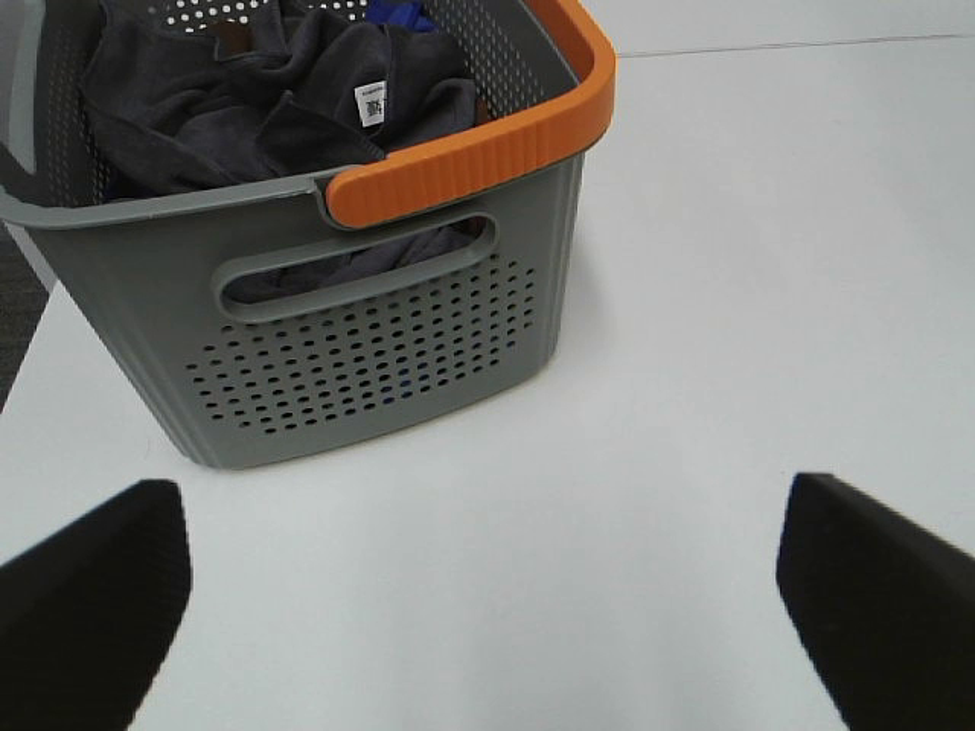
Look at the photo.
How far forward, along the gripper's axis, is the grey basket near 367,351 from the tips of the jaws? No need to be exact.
About 229 millimeters.
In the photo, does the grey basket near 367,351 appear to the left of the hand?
Yes.
